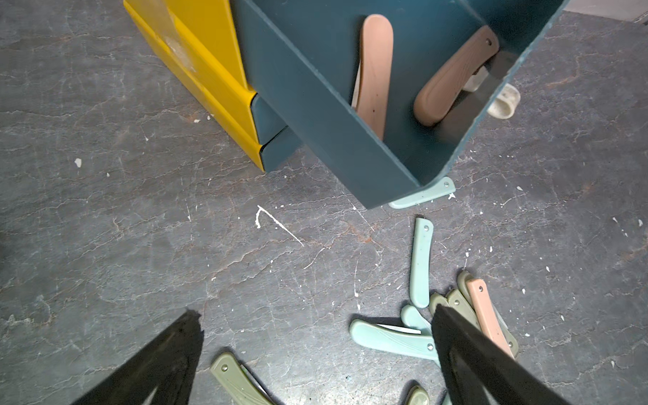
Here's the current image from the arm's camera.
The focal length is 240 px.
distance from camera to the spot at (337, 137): 11.0 cm.
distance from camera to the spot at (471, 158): 34.6 cm.
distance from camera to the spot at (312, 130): 12.3 cm.
